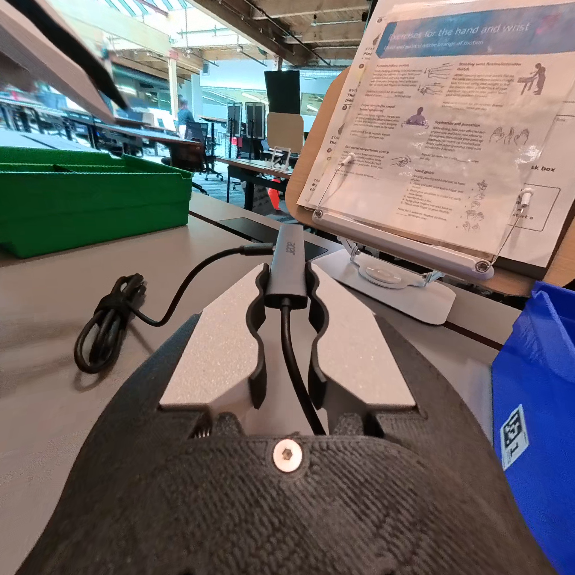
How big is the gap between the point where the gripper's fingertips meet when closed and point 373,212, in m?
0.196

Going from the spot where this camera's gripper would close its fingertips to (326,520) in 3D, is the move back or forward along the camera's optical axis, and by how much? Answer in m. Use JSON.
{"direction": "back", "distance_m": 0.111}

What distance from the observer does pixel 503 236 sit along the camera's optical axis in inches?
9.82

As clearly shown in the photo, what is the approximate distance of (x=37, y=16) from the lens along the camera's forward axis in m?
0.147

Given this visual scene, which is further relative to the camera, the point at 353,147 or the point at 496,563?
the point at 353,147

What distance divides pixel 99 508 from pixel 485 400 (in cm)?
29.8

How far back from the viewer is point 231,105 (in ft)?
8.605

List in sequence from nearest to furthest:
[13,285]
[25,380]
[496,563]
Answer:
[496,563] → [25,380] → [13,285]

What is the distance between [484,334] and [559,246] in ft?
0.467

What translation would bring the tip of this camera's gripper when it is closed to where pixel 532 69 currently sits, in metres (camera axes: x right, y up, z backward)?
(0.260, 0.217, -0.103)

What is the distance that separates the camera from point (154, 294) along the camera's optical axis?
0.287 metres

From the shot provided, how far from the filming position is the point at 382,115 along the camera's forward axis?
0.315m

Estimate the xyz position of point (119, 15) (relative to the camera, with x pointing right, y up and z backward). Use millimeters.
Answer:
(-3295, 5340, -4735)

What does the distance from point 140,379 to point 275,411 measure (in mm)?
140

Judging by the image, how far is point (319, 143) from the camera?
1.145ft

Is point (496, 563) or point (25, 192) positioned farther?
point (25, 192)

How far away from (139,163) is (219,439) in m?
0.634

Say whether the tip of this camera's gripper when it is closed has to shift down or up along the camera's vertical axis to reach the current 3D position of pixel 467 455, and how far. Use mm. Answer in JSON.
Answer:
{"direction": "down", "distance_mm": 52}

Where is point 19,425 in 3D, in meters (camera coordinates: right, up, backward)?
(-0.167, -0.086, -0.150)

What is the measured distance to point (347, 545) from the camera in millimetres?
39

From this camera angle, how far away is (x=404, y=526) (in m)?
0.041

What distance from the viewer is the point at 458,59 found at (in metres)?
0.285

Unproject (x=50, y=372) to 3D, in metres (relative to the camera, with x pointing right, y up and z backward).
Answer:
(-0.180, -0.065, -0.183)

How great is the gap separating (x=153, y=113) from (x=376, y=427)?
6.565 meters

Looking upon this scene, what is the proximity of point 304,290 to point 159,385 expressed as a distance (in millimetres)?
73

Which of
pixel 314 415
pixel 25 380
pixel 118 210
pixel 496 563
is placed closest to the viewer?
pixel 496 563

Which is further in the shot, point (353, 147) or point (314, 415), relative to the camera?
point (353, 147)
